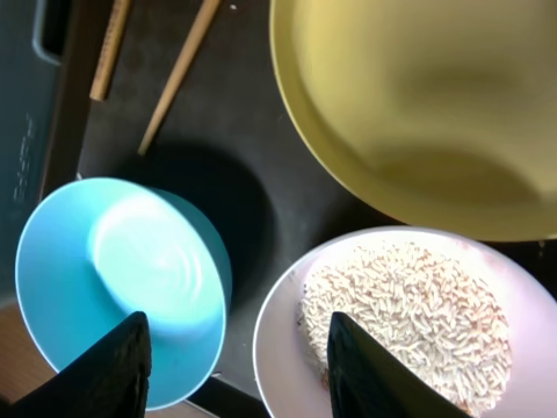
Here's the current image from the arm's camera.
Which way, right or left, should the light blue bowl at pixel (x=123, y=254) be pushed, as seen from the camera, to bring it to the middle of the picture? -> Right.
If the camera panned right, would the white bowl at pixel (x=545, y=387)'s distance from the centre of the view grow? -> No.
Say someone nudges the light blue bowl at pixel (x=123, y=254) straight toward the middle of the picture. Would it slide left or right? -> Right.
